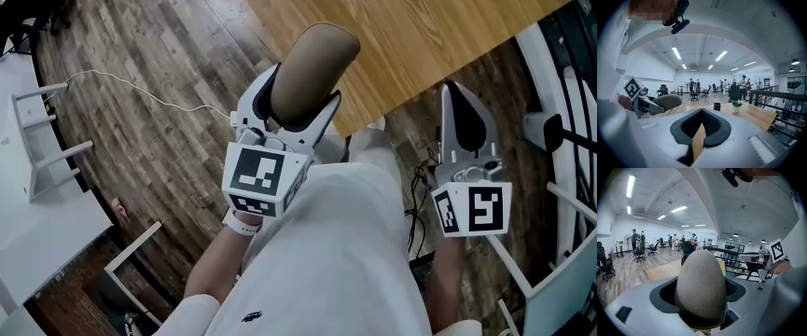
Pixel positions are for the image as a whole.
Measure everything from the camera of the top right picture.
How big is the depth gap between the black cup at pixel column 717, row 106 and the case at pixel column 668, row 101? [meters] Answer in a sentence. Subtracting the depth of the case at pixel column 668, row 101 from that of the black cup at pixel column 717, row 106 gives 0.42 m.
camera to the spot at pixel column 711, row 99 distance pls
[meters] Answer in a sentence. As far as I can tell, the spot at pixel column 711, row 99 is 3.47 m from the camera.
please estimate depth for the spot at pixel column 686, row 76
[meters] Answer in a sentence. The estimated depth of the spot at pixel column 686, row 76 from the camera is 5.46 m.
Kindly provide the distance between the black cup at pixel column 717, row 106 and the case at pixel column 668, row 101. [meters] Answer in a sentence. Between the black cup at pixel column 717, row 106 and the case at pixel column 668, row 101, the distance is 0.58 m.
how far is the small potted plant at pixel column 737, row 105 from the spot at pixel column 688, row 78 in real life
[meters] Answer in a sentence. A straight line from the spot at pixel column 688, row 78 to the small potted plant at pixel column 737, row 105 would be 5.41 m long.
